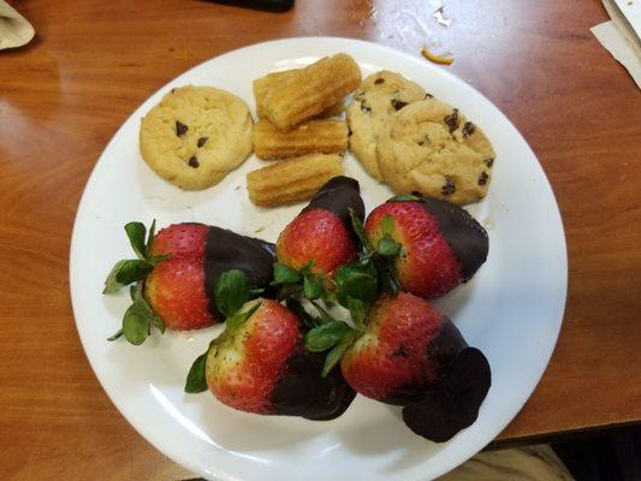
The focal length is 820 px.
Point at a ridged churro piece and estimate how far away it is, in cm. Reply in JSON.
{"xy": [310, 90], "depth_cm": 45.6}
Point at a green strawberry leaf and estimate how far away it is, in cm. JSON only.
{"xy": [326, 336], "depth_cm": 34.7}
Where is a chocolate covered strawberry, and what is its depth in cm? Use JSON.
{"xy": [409, 362], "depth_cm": 35.4}
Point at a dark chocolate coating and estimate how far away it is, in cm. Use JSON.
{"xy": [451, 398], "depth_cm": 35.5}
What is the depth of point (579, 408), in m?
0.411
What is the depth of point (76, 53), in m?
0.538
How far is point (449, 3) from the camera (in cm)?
55.1
